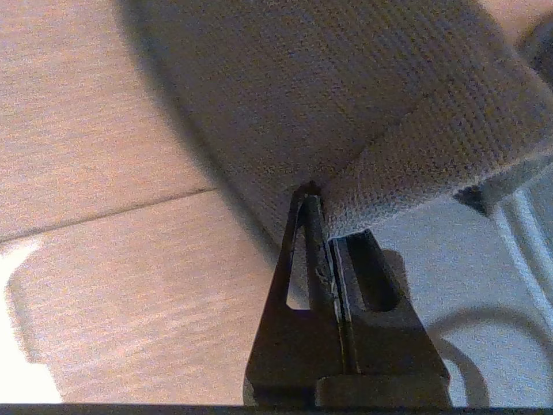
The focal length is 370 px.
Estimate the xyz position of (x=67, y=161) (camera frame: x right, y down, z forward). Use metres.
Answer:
(-0.074, -0.016, 0.133)

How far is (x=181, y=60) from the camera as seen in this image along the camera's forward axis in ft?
0.497

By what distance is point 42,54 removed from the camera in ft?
0.433

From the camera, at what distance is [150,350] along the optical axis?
132 millimetres

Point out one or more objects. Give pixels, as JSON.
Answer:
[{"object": "white cable", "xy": [545, 270]}, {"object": "grey woven fabric slipper", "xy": [337, 86]}]

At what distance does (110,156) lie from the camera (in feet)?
0.452

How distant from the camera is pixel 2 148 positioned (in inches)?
5.08

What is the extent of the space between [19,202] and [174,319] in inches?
2.64

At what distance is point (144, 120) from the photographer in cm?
14.8

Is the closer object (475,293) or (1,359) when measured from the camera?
(1,359)

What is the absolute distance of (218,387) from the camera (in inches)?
5.39

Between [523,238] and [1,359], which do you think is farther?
[523,238]

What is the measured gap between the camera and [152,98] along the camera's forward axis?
5.91 inches

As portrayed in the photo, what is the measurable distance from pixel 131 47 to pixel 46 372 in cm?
11.8

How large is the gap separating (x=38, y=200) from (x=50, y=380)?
60mm

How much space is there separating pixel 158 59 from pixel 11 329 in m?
0.109

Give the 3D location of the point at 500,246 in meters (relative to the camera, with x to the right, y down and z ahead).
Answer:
(0.118, 0.021, 0.189)
